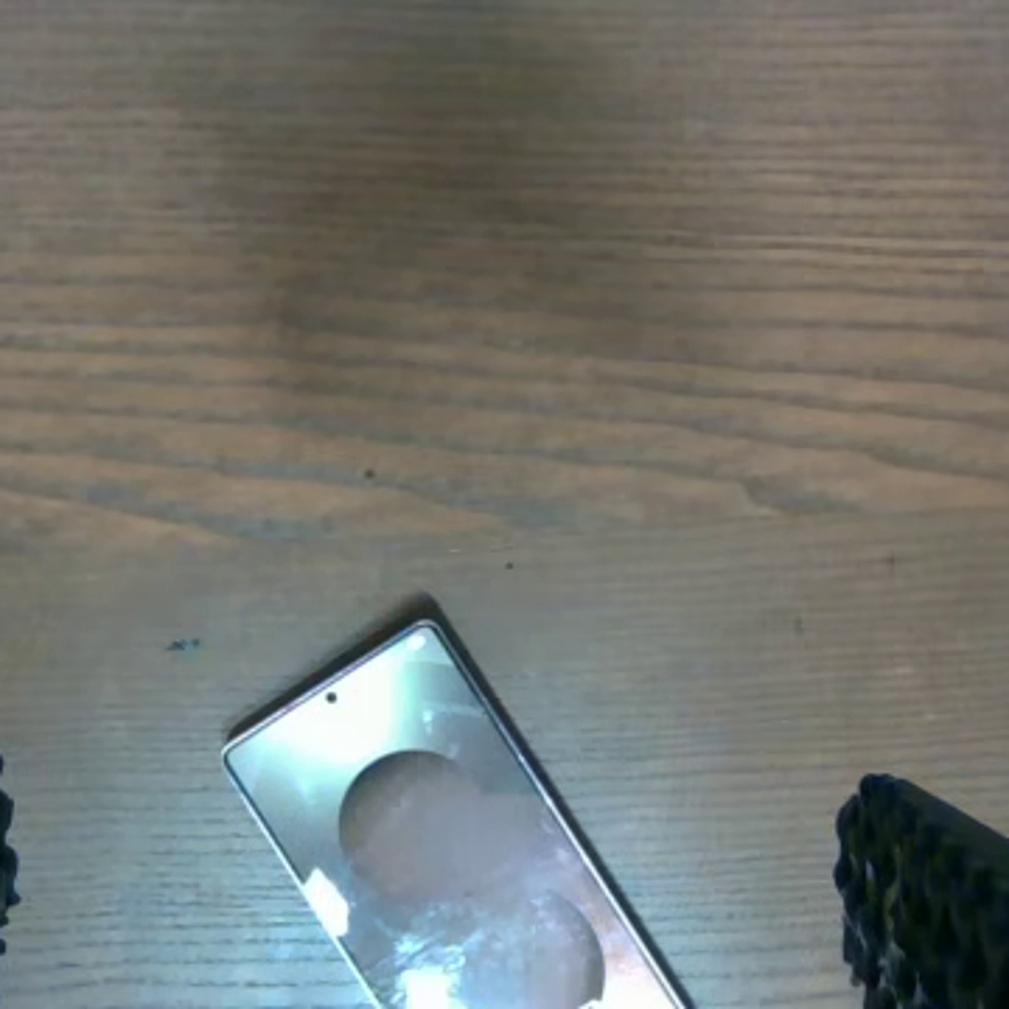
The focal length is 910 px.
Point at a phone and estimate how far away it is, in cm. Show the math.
Position in the image: (461, 895)
Edge pixels: (335, 941), (559, 802)
Size in pixels = sqrt((559 - 335)**2 + (941 - 802)**2) = 264 px
Real size ~ 8.0 cm
Distance from the camera = focal length * real size / size in pixels = 910 * 8.0 / 264 = 27.6 cm
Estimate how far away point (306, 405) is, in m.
0.29
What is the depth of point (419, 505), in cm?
28.9
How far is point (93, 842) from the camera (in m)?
0.28
